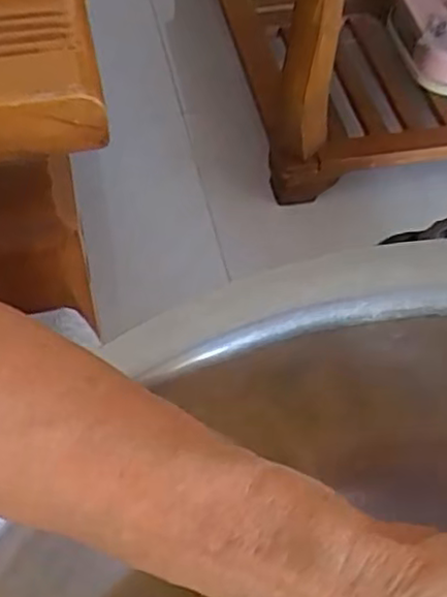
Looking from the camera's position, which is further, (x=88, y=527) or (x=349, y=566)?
(x=88, y=527)

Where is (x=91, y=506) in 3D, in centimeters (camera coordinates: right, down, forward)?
(-4.2, 6.6, 22.2)

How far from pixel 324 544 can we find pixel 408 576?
0.078 ft

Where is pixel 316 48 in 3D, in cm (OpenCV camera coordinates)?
(10.8, -29.4, 83.8)

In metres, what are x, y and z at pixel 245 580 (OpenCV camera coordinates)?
(0.006, 0.086, 0.219)

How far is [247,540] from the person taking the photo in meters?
0.22

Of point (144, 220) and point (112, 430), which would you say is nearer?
point (112, 430)

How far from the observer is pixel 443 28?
3.293 ft

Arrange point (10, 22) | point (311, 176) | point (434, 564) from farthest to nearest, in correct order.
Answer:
point (311, 176) → point (10, 22) → point (434, 564)

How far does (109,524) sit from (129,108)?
3.576 feet

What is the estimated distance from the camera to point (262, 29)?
1.26 meters

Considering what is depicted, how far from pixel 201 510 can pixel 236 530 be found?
0.040ft

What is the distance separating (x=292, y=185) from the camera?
40.45 inches

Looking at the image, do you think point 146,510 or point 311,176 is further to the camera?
point 311,176

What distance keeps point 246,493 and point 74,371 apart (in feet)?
0.22

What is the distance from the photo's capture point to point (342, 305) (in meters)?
0.28

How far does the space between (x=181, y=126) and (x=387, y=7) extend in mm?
377

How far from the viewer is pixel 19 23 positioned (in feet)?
1.28

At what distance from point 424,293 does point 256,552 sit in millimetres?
124

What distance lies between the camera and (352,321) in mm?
288

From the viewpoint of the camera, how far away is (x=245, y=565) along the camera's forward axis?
21.7 centimetres

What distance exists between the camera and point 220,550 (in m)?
0.22

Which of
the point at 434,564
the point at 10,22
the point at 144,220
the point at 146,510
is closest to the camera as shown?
the point at 434,564
